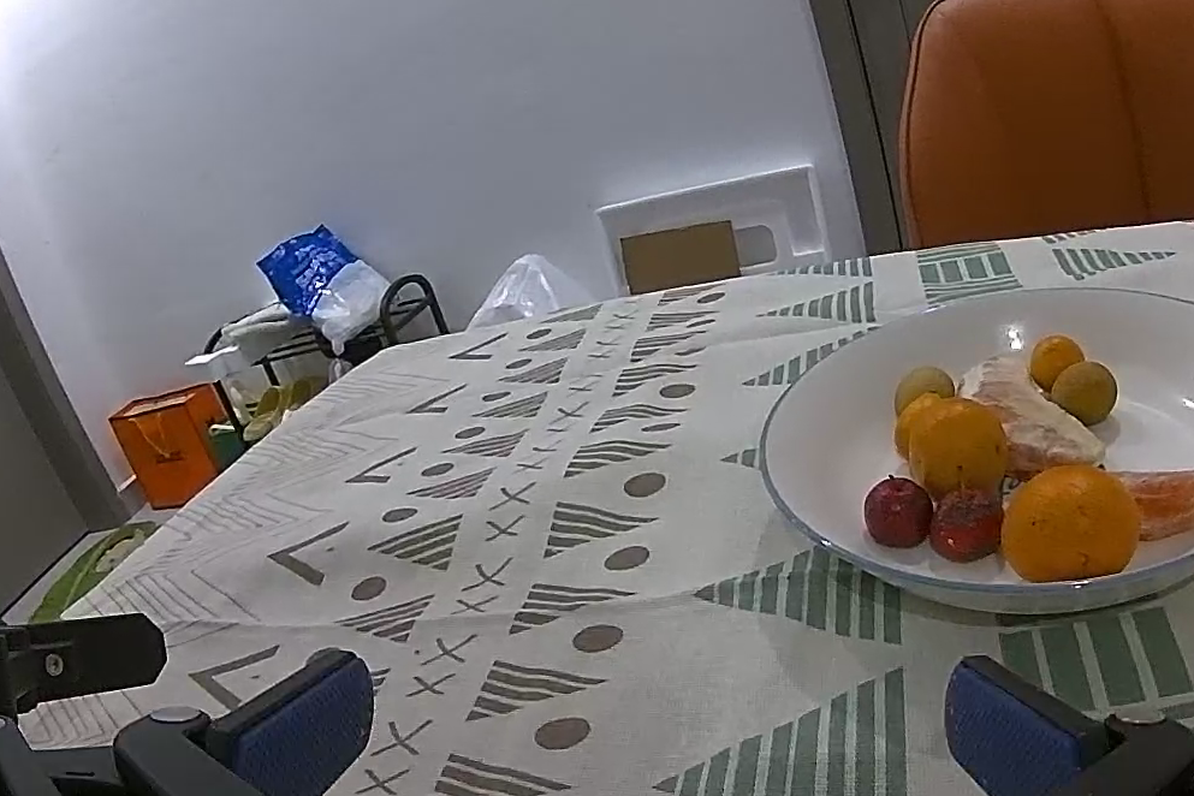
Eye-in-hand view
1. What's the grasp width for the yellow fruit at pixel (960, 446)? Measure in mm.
35 mm
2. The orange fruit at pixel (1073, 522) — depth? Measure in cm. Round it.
24 cm
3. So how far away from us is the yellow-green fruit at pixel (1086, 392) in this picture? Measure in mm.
324 mm
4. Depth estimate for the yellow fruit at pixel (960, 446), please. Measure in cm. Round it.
30 cm
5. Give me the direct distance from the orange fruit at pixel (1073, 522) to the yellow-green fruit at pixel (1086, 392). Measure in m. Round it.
0.11 m
